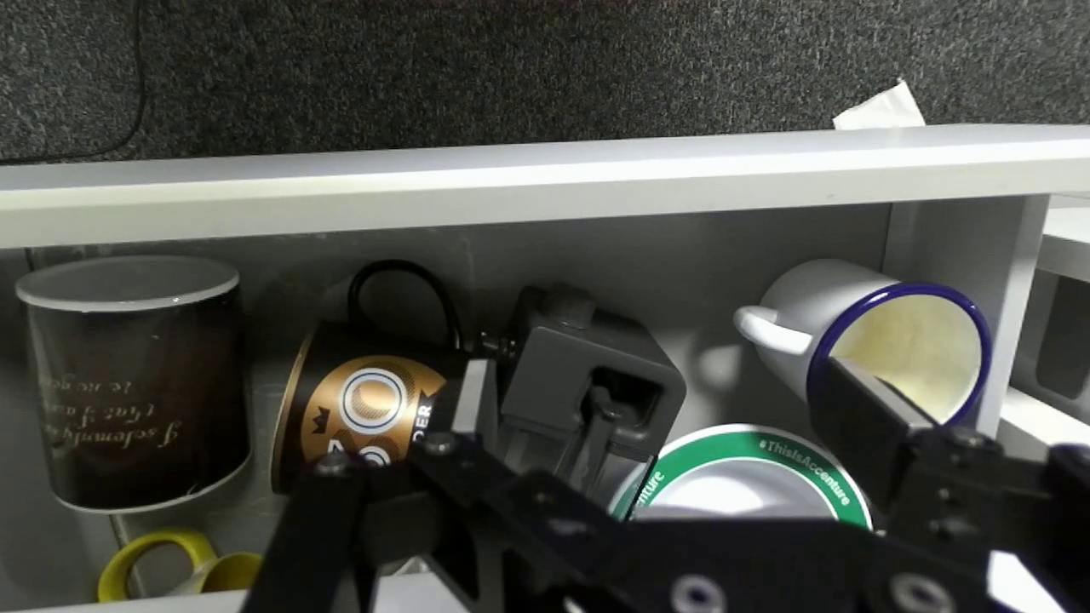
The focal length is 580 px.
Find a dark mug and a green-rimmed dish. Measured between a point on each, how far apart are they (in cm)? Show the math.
Dark mug: at (136, 392), depth: about 25.3 cm
Green-rimmed dish: at (733, 444), depth: about 33.9 cm
Offset across the image: about 29.2 cm
Depth offset = 33.9 - 25.3 = 8.6 cm
Distance = sqrt(offset across the image^2 + depth offset^2) = sqrt(29.2^2 + 8.6^2) = 30.4 cm
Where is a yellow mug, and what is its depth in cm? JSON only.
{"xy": [230, 572], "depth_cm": 33.4}
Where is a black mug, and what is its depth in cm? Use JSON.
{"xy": [362, 399], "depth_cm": 26.6}
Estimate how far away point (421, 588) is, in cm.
18.9
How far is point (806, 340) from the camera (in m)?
0.287
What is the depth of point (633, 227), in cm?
32.5
